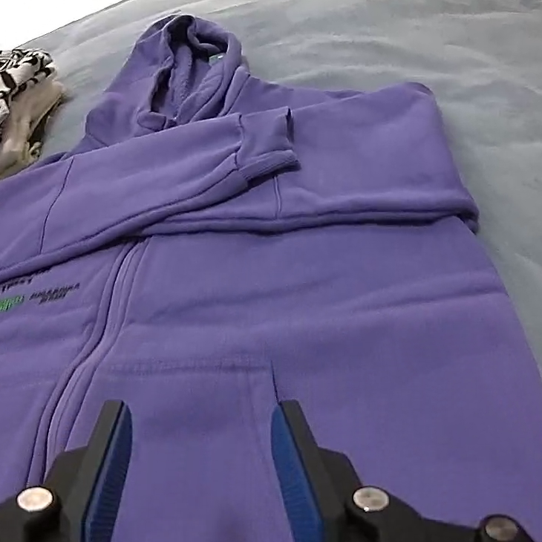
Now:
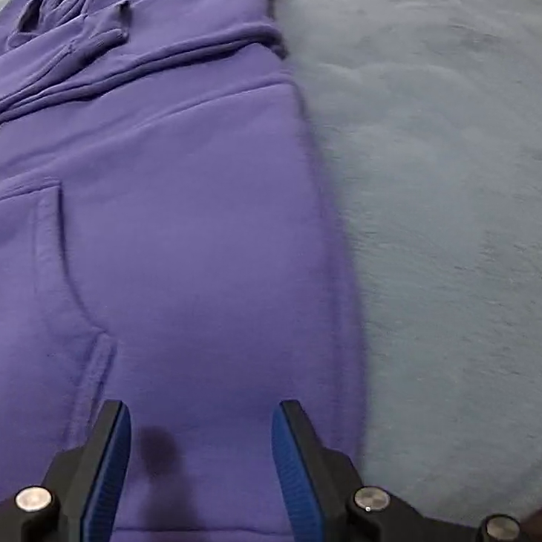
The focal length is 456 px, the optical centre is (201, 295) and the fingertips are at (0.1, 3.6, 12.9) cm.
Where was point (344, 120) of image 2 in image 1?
out of view
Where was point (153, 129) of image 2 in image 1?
[375, 326]
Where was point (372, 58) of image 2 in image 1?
out of view
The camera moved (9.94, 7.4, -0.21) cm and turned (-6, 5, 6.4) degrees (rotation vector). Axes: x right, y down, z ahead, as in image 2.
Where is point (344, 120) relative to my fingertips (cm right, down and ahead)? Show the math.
Match in image 1: out of view, so can't triangulate
Estimated depth ~ 21.3 cm
Right of the camera ~ 7.3 cm
Down from the camera ~ -9.0 cm
Offset = (right, down, depth) - fingertips = (7.3, -9.0, 21.3) - (0.1, 3.6, 12.9) = (7.2, -12.6, 8.4) cm
Would closing now pinch that exact spot? no
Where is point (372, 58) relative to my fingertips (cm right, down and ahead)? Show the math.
Match in image 1: out of view, so can't triangulate
Estimated depth ~ 23.9 cm
Right of the camera ~ 10.5 cm
Down from the camera ~ -14.7 cm
Offset = (right, down, depth) - fingertips = (10.5, -14.7, 23.9) - (0.1, 3.6, 12.9) = (10.4, -18.3, 11.0) cm
Would closing now pinch that exact spot? no
